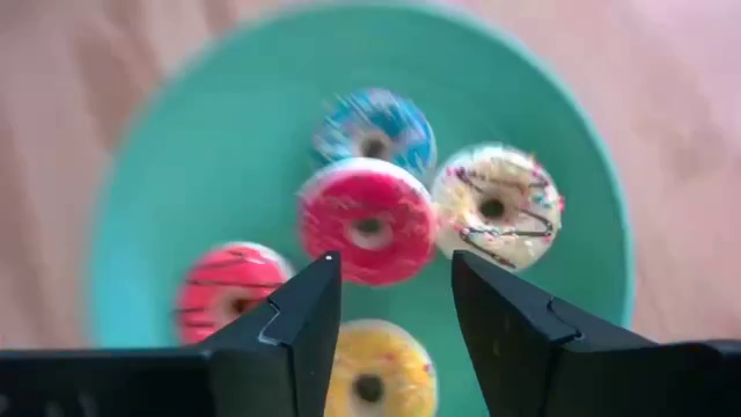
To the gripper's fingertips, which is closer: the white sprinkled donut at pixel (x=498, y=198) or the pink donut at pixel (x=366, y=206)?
The pink donut
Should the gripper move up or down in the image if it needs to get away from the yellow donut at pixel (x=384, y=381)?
Up
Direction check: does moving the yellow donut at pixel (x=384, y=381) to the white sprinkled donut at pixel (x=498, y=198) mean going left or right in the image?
Right
